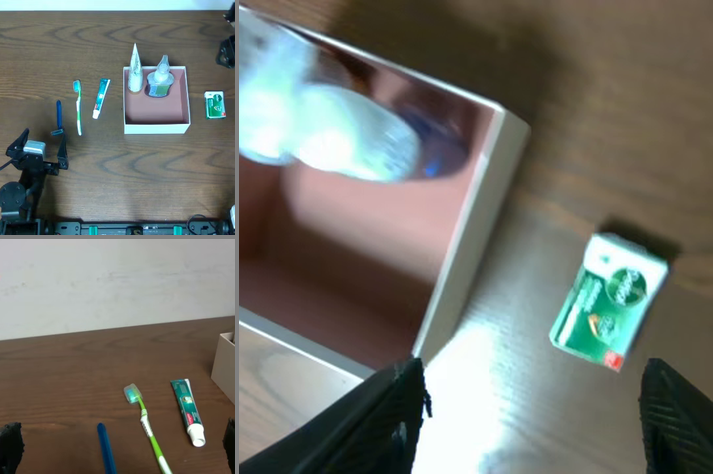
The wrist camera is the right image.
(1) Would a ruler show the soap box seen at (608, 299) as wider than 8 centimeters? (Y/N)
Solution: N
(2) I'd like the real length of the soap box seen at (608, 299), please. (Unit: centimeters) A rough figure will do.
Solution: approx. 9 centimeters
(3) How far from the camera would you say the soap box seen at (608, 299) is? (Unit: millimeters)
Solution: approx. 301 millimeters
